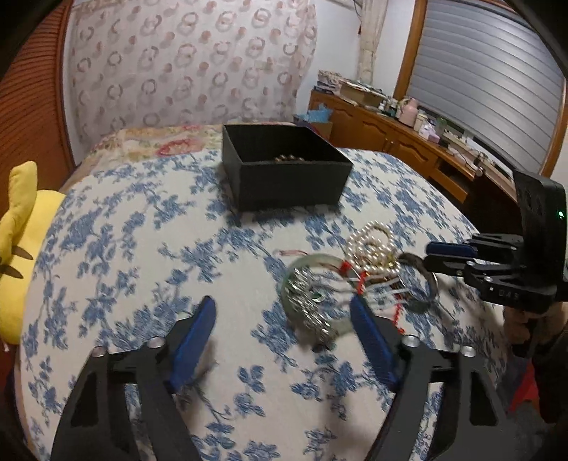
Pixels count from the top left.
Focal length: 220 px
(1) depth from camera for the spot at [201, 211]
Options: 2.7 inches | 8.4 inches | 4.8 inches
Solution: 8.4 inches
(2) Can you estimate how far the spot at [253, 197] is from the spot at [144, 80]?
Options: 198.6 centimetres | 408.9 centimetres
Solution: 198.6 centimetres
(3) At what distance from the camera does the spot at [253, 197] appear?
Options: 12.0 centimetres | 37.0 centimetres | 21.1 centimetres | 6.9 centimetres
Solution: 21.1 centimetres
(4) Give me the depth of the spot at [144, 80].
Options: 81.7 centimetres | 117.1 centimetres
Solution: 117.1 centimetres
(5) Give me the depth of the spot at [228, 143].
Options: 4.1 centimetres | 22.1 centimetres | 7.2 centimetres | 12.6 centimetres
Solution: 22.1 centimetres
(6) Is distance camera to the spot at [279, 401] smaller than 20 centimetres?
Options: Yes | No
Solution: Yes
